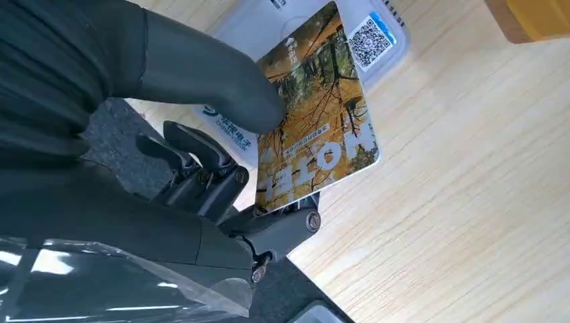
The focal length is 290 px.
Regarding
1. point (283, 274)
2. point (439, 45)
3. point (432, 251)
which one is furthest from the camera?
point (283, 274)

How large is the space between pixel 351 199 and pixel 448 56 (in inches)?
4.84

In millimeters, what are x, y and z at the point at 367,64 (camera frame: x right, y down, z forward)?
(48, -58, 171)

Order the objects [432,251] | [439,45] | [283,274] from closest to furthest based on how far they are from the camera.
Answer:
1. [439,45]
2. [432,251]
3. [283,274]

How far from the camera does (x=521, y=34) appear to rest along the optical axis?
0.587ft

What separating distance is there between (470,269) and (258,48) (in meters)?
0.253

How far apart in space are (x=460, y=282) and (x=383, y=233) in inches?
3.53

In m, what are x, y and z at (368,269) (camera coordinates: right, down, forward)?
(0.070, 0.090, 0.246)

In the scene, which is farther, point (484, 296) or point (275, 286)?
point (275, 286)

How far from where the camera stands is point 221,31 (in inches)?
7.20

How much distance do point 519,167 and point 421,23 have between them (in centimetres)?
13.9

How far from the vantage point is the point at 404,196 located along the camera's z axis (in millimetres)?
229

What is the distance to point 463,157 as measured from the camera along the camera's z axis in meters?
0.222

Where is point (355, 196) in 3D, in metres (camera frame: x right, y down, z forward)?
(0.055, 0.026, 0.227)

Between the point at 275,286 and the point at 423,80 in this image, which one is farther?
the point at 275,286

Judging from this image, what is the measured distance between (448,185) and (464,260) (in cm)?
7.3

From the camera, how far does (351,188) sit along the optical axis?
0.225 meters

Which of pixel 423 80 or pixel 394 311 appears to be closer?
pixel 423 80

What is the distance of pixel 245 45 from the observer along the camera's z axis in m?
0.184

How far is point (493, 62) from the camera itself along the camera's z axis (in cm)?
20.3

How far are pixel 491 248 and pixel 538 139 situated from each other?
0.096 meters

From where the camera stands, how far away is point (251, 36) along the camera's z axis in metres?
0.182

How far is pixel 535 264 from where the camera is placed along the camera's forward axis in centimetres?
25.3
